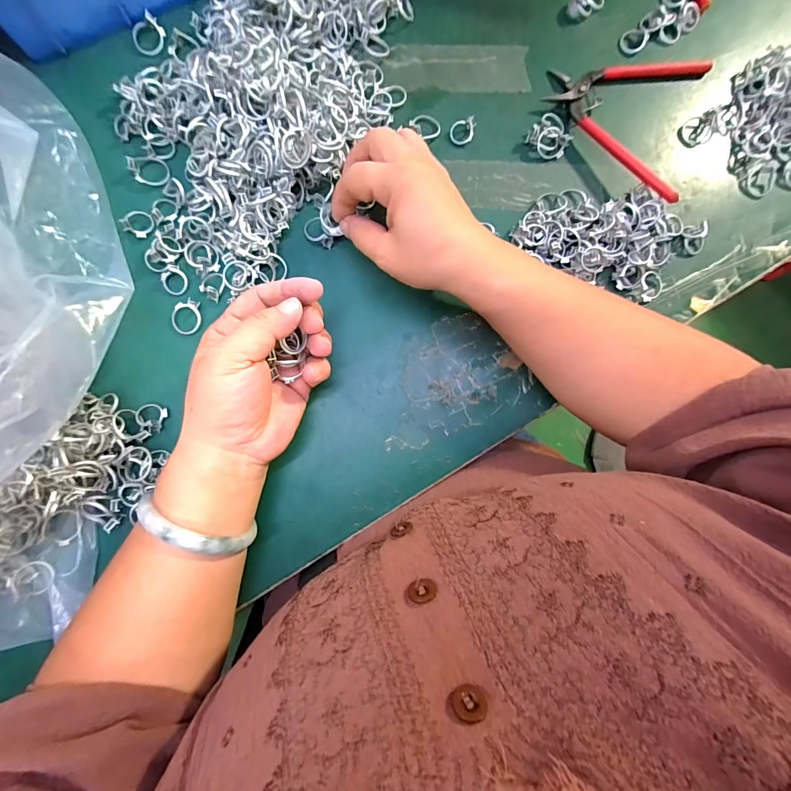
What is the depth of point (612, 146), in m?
0.30
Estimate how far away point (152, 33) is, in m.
0.30
